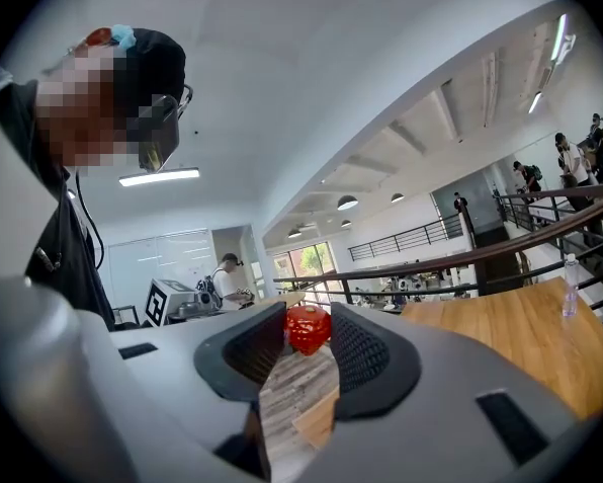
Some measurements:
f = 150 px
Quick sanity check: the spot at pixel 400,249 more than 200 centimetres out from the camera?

Yes.

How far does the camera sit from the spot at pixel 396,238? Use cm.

Somewhere near 524 centimetres.

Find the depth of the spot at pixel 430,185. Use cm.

381 centimetres.

